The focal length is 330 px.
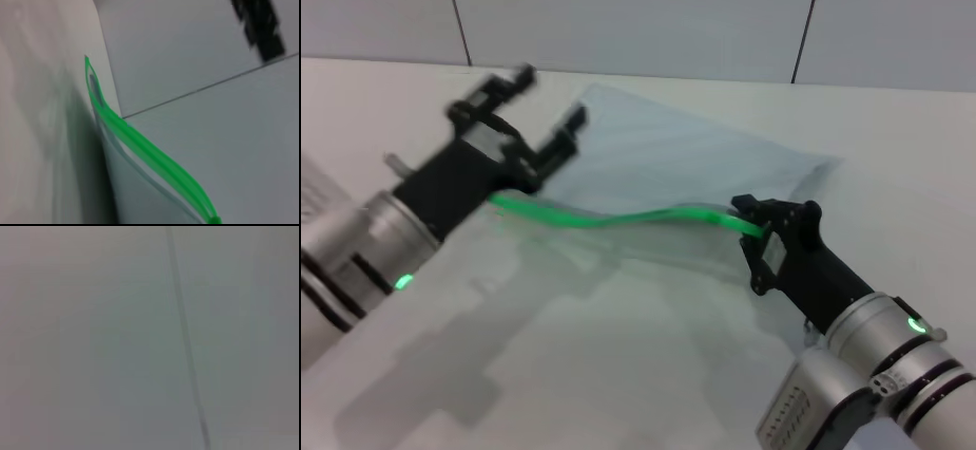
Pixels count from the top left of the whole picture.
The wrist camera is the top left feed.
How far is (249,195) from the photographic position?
1.498 ft

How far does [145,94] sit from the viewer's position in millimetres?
582

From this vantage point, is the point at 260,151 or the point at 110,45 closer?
the point at 260,151

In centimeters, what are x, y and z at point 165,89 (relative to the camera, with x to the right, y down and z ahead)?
(2.8, -4.0, 57.7)

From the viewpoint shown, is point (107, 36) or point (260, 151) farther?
point (107, 36)

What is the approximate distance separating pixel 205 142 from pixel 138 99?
14.7 centimetres

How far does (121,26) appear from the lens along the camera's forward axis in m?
0.690

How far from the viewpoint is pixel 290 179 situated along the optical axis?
45.4cm

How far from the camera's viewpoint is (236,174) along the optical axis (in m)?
0.475

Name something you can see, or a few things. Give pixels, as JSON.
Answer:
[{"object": "zipper", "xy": [155, 157]}]

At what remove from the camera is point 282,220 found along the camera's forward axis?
43.3 cm

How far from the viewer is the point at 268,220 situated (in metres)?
0.436

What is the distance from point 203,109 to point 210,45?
0.130m

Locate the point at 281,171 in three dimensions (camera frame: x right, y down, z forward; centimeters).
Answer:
(18.3, 8.4, 46.2)

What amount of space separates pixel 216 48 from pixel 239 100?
0.376 ft

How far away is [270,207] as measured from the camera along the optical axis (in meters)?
0.443

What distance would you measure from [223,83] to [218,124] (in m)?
0.076
